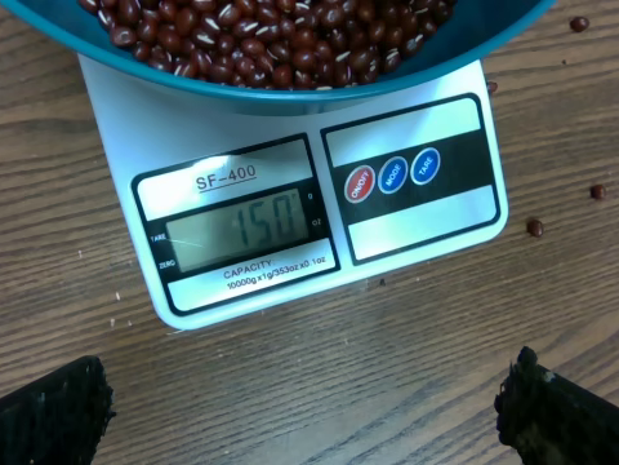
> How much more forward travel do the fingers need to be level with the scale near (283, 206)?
The scale near (283, 206) is 81 millimetres ahead.
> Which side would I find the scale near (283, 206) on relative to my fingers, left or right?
I'm going with left.
